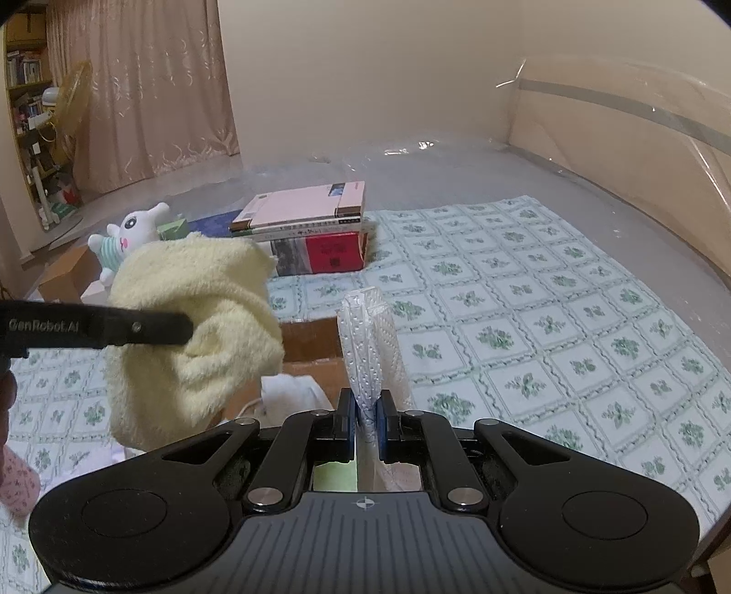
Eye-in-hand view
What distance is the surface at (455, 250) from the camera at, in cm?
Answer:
60.4 cm
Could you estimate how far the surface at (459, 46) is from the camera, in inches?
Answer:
41.3 in
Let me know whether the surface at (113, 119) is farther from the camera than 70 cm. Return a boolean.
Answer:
true
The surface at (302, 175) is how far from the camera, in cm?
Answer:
109.1 cm
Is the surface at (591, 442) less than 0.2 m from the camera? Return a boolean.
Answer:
false
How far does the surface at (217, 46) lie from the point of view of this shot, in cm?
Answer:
133.5 cm
